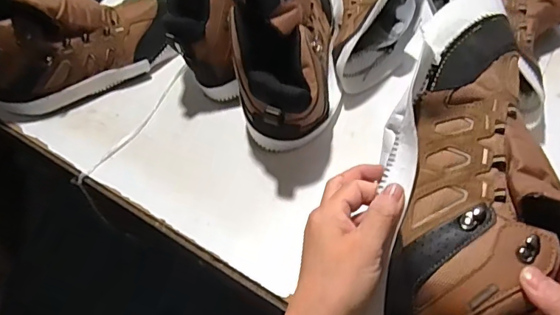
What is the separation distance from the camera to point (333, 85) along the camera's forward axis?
1.841 feet

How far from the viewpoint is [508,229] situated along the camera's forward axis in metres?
0.30

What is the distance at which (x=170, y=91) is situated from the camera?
609 millimetres

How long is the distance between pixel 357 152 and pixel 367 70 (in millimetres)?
121

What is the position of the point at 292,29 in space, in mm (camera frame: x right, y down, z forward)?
(12, -125, 442)

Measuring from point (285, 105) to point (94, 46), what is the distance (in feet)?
0.94

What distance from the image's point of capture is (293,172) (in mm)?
508

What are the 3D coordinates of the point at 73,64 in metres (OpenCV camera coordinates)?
(-0.254, -0.115, 0.577)

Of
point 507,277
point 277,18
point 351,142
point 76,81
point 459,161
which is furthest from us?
point 76,81

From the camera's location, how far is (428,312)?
1.008ft

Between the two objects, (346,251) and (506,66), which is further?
(506,66)

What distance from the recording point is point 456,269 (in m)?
0.30

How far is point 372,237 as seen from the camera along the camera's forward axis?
0.30 meters

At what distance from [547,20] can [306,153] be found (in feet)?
1.11

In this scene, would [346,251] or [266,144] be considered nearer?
[346,251]

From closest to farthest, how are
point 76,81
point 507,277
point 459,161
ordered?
1. point 507,277
2. point 459,161
3. point 76,81

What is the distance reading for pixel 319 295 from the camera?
0.29m

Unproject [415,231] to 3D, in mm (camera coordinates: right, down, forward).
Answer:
(93, 50, 318)

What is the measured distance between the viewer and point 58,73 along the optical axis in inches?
22.44

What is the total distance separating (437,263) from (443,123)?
0.343 ft

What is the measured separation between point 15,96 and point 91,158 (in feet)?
0.45

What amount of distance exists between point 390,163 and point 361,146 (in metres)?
0.17

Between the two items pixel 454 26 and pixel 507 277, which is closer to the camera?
pixel 507 277
